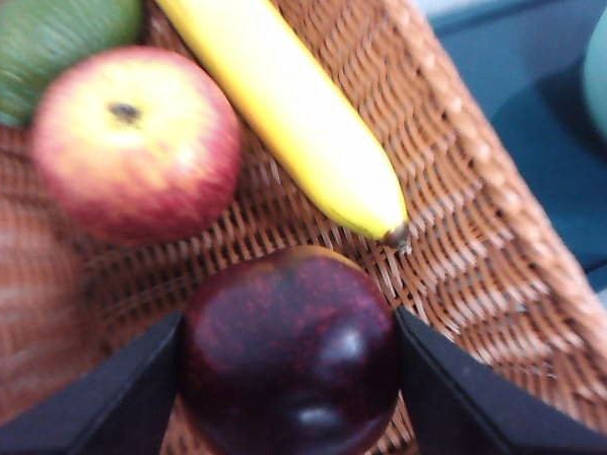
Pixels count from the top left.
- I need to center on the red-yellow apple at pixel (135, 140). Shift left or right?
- Left.
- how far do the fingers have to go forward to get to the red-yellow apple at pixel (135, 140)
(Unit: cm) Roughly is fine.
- About 4 centimeters.
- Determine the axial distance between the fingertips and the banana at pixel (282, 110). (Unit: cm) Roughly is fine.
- About 8 centimeters.
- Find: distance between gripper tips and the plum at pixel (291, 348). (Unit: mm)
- About 24 millimeters.
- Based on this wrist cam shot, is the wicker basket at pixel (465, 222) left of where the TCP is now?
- No.
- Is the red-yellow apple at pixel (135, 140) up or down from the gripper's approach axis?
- Up.
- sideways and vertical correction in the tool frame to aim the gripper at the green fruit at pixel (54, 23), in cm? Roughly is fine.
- Left by 9 centimeters; up by 8 centimeters.
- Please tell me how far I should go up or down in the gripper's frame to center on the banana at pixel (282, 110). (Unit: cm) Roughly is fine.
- Up by 4 centimeters.
